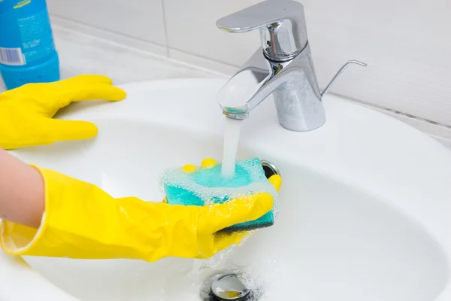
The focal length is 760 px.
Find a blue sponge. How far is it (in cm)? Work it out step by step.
Pixel: (219, 188)
Edges: (161, 182), (276, 194)
Apparent size = sqrt((276 - 161)^2 + (194 - 182)^2) = 116 px
Real size ≈ 10.4 cm
Depth = focal length * real size / apparent size = 760 * 10.4 / 116 = 68.1 cm
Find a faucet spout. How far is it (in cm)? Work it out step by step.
Pixel: (247, 87)
Edges: (226, 116), (267, 61)
Apparent size = sqrt((267 - 226)^2 + (116 - 61)^2) = 69 px
Real size ≈ 6.0 cm
Depth = focal length * real size / apparent size = 760 * 6.0 / 69 = 66.1 cm
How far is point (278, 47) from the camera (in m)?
0.672
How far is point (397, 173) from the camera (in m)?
0.697
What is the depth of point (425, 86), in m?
0.734
